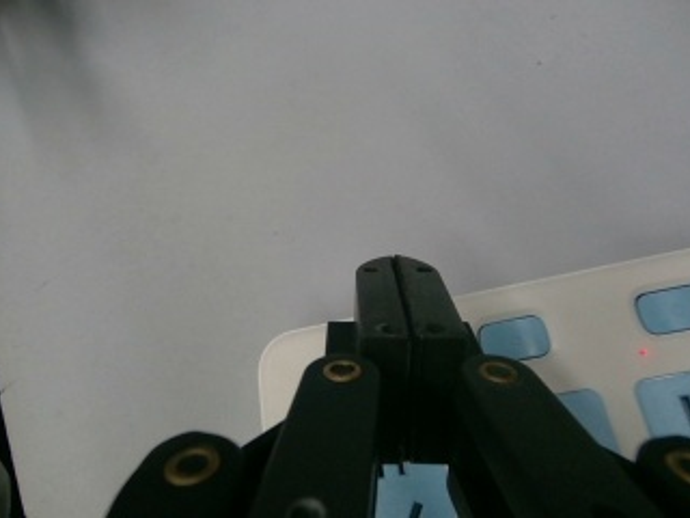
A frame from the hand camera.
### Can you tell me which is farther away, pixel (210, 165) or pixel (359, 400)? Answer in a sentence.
Pixel (210, 165) is further away.

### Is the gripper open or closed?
It is closed.

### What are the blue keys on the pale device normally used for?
They are normally pressed to give input to the device.

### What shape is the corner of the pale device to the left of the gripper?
The corner is rounded.

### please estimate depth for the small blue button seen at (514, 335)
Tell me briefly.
Maybe 5.0 inches.

